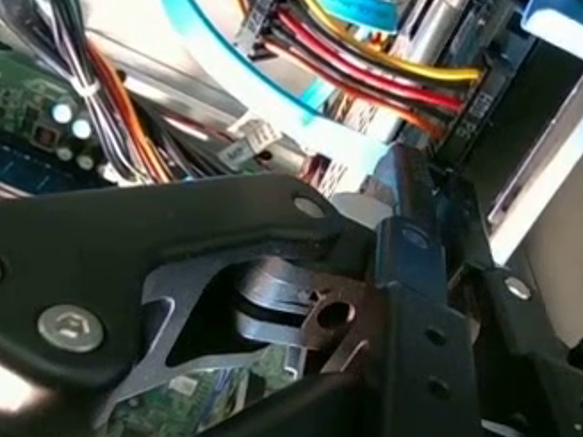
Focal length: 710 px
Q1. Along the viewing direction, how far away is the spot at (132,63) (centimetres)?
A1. 31.6 centimeters

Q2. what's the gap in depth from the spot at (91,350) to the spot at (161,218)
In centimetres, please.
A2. 2.3 centimeters

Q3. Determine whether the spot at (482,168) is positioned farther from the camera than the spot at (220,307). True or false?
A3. true

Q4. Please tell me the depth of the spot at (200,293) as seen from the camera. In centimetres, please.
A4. 9.9 centimeters

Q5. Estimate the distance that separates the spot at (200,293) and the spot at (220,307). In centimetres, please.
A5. 1.1 centimeters

